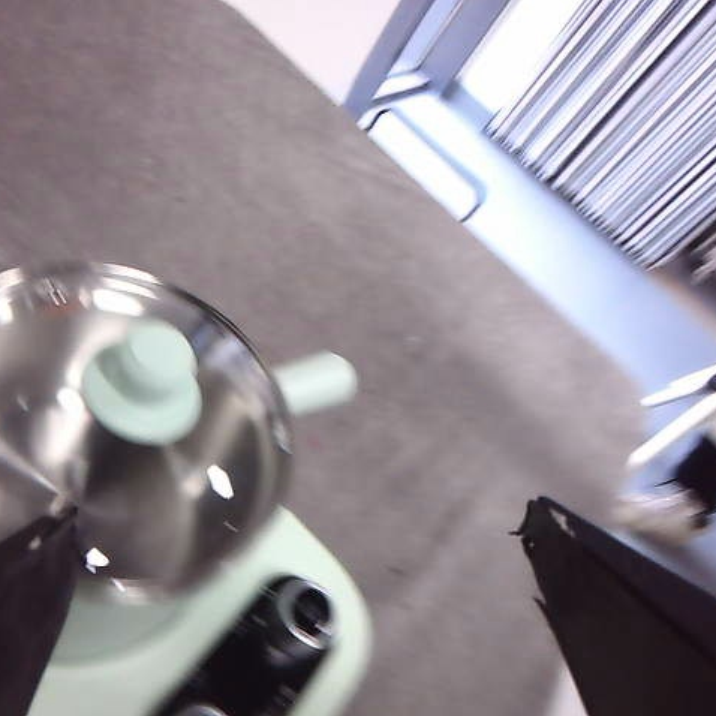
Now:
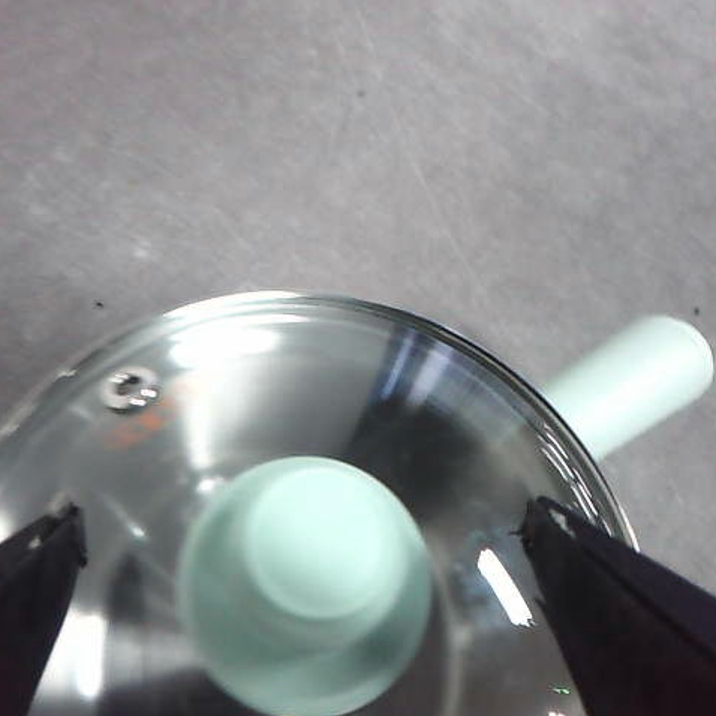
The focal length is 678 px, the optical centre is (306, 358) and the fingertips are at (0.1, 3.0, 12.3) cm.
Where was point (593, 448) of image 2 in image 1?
[289, 409]
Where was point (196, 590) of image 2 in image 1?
[91, 378]
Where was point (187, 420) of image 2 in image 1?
[79, 320]
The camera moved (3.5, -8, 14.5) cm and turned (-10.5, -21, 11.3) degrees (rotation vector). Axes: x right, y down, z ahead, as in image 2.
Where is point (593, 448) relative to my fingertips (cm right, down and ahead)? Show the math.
Match in image 1: (289, 409)
Lens distortion: small
Without the rotation = (289, 409) rotated by (10.5, 21, -11.3) degrees = (545, 260)
Parallax in y = 260 - 448 = -188 px
Pixels from centre = 260 - 358 = -98 px
Depth = (focal length * move down - pixels from centre * move ahead) / parallax = (678 * (-8) - (-98) * 14.5) / (-188) = (-5424 - (-1421)) / (-188) = -4003 / (-188) = 21.3 cm
Right of the camera = (x - centre x) * depth / focal length = (593 - 306) * 21.3 / 678 = 9.0 cm
Down from the camera = (y - centre y) * depth / focal length = (448 - 358) * 21.3 / 678 = 2.8 cm
From the fingertips = (right, down, depth) - fingertips = (9.0, 2.8, 21.3) - (0.1, 3.0, 12.3) = (8.9, -0.2, 9.0) cm
Would the fingertips close on that exact spot? no
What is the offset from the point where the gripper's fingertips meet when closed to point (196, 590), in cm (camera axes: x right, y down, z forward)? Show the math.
Match in image 1: (91, 378)
Lens distortion: small
Without the rotation = (91, 378) rotated by (10.5, 21, -11.3) degrees = (340, 271)
Parallax in y = 271 - 590 = -319 px
Pixels from centre = 271 - 358 = -87 px
Depth = (focal length * move down - pixels from centre * move ahead) / parallax = (678 * (-8) - (-87) * 14.5) / (-319) = (-5424 - (-1261.5)) / (-319) = -4162.5 / (-319) = 13.0 cm
Right of the camera = (x - centre x) * depth / focal length = (196 - 306) * 13.0 / 678 = -2.1 cm
Down from the camera = (y - centre y) * depth / focal length = (590 - 358) * 13.0 / 678 = 4.4 cm
From the fingertips = (right, down, depth) - fingertips = (-2.1, 4.4, 13.0) - (0.1, 3.0, 12.3) = (-2.2, 1.4, 0.7) cm
Would the fingertips close on that exact spot? maybe
